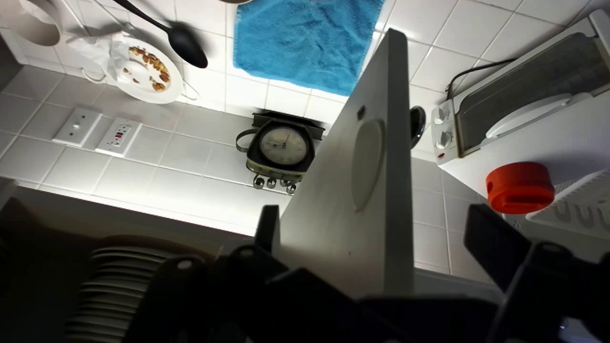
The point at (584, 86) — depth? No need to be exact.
59 cm
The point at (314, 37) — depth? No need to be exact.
76 cm
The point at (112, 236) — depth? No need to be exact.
51 cm
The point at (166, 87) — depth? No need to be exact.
92 cm
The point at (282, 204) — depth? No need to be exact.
88 cm
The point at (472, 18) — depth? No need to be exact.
69 cm
